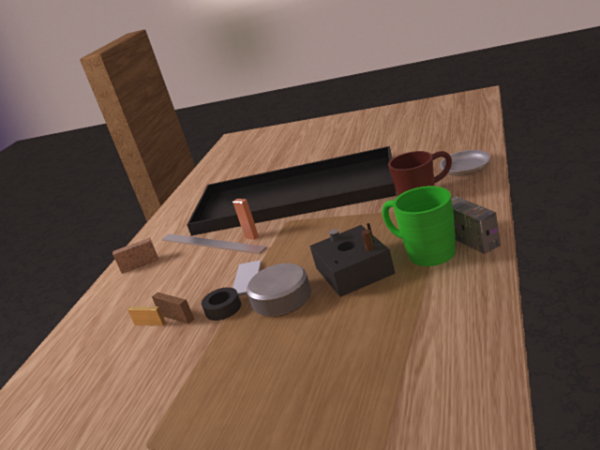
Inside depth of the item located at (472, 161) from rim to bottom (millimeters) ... 11
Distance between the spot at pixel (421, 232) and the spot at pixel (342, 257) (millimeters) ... 111
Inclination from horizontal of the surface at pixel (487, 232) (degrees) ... 90
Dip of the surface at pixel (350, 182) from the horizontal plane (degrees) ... 0
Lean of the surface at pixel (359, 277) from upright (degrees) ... 0
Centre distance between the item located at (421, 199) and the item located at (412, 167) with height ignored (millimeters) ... 182
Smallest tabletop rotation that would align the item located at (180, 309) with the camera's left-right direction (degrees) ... 38
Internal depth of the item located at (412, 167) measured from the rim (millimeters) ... 66
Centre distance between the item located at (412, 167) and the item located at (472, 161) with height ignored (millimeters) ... 119
